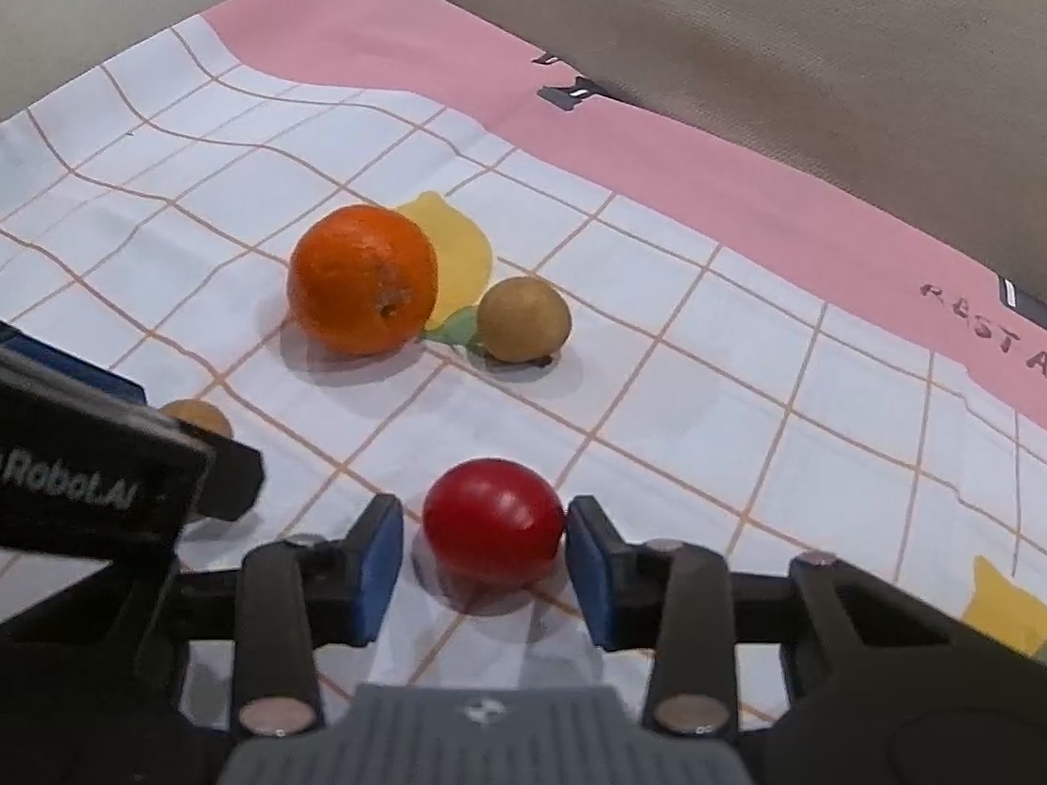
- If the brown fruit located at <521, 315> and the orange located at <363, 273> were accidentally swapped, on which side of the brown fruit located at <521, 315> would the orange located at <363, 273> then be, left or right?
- Right
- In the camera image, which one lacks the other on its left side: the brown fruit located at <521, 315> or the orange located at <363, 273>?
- The orange
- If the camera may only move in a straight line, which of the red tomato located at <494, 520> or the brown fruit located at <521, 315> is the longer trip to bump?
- The brown fruit
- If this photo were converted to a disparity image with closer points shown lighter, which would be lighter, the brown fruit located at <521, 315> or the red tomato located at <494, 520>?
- The red tomato
